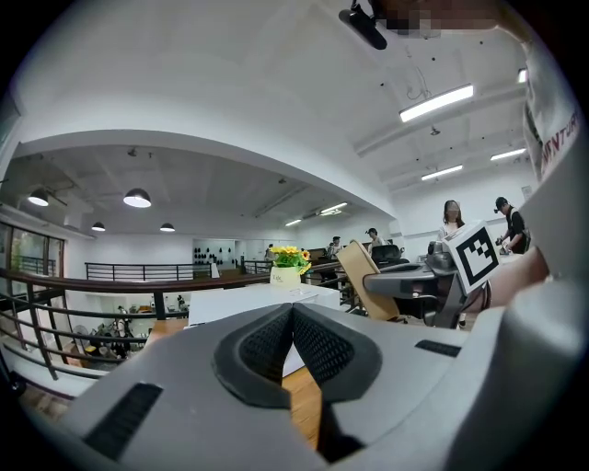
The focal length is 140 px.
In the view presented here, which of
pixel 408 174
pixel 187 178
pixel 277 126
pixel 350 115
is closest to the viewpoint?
pixel 277 126

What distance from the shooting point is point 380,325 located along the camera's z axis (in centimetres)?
6.3

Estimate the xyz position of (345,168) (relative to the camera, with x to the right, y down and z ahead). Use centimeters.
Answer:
(91.5, -119.9, 223.8)

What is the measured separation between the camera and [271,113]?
132.2 centimetres

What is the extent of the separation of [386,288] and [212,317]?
32.0cm

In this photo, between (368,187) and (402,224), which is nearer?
(368,187)

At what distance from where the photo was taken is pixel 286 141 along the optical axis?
140.9 cm

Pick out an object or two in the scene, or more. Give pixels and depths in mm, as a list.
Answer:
- microwave (246, 303): 343 mm

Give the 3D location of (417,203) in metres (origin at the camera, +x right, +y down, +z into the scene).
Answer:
(4.165, -1.103, 3.722)

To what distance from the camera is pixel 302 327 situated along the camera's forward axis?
9.0 centimetres

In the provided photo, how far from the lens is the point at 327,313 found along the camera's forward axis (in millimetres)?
88

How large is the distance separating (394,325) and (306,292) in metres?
0.400

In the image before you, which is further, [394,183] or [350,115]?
[394,183]

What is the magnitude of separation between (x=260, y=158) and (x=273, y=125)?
1.769 feet

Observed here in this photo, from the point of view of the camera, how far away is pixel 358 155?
276.0 cm

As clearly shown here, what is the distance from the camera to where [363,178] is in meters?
2.752

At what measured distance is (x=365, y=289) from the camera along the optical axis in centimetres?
19.4

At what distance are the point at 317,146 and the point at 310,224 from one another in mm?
4214
